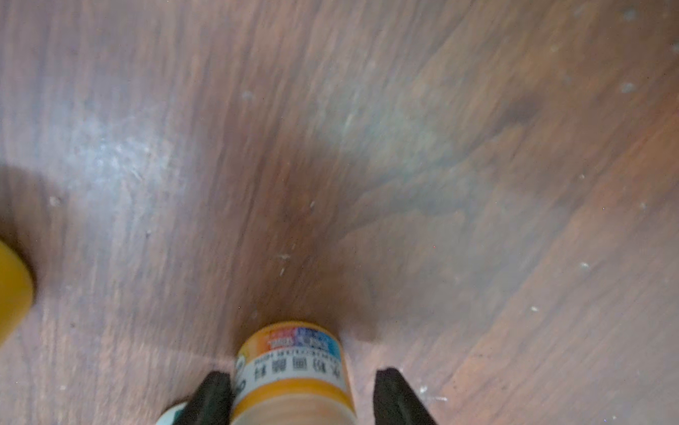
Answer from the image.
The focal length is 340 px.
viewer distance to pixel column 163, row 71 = 7 centimetres
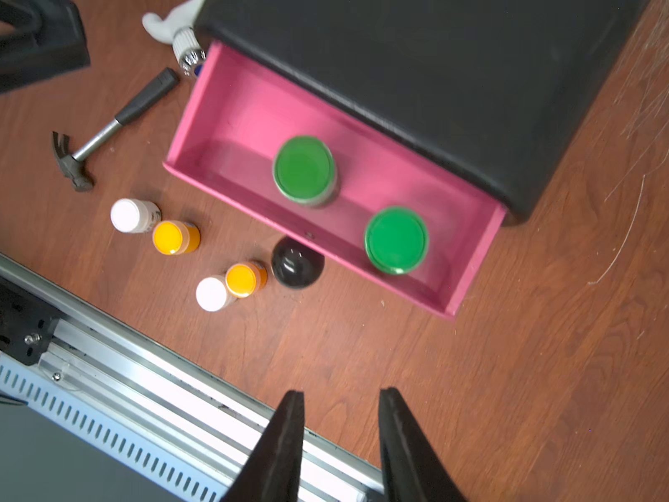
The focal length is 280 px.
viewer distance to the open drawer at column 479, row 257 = 14 centimetres
